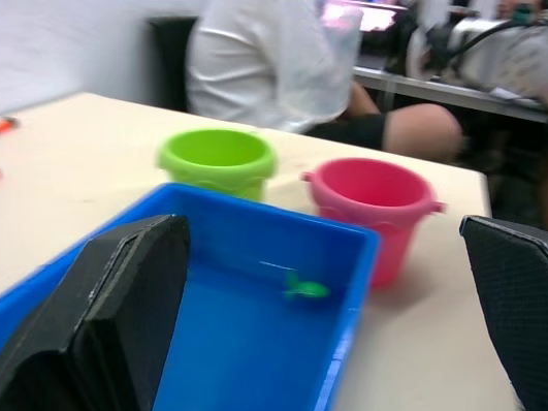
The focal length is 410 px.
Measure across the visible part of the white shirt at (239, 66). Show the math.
Real size ≈ 34.3 cm
Opposite edges: (187, 66), (337, 66)
Size in pixels = 337 - 187 = 150 px
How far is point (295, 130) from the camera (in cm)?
84.0
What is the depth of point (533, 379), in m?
0.072
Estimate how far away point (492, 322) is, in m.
0.085
